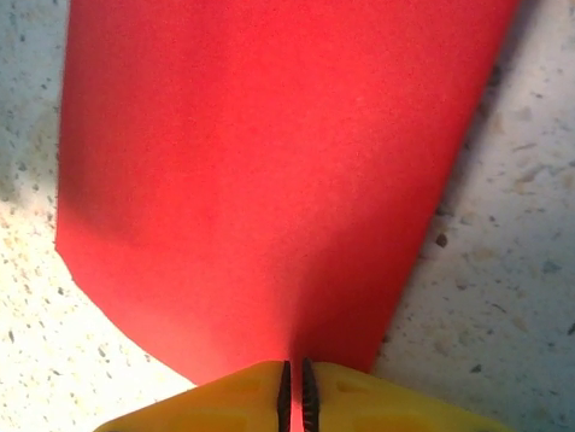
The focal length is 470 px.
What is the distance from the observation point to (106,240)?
0.410 feet

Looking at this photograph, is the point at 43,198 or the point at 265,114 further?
the point at 43,198

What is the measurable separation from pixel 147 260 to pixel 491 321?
0.259ft

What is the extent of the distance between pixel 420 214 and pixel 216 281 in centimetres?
4.9

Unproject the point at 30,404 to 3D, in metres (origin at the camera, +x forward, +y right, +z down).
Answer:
(0.182, -0.099, 0.073)

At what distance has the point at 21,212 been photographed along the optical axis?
14.9 centimetres

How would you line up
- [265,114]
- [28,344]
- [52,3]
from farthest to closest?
[28,344] → [52,3] → [265,114]

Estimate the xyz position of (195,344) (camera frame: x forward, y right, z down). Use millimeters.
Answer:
(114, -22, 31)

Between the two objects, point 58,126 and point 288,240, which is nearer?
point 288,240

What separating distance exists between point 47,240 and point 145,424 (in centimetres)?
9.6

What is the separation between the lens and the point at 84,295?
140mm

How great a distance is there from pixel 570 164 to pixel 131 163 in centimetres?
8.9

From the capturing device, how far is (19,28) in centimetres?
12.5

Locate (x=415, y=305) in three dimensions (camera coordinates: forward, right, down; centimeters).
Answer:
(8.0, 2.2, 1.5)

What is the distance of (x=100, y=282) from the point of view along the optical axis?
0.132 m

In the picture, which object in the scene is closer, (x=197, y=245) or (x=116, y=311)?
(x=197, y=245)

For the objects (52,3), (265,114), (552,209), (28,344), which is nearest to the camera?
(552,209)

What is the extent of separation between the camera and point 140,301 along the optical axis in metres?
0.124

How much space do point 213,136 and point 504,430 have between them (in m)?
0.069

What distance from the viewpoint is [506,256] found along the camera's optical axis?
0.228 ft

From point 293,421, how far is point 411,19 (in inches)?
3.18

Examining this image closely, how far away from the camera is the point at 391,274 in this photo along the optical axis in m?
0.080

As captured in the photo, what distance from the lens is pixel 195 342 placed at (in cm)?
11.4
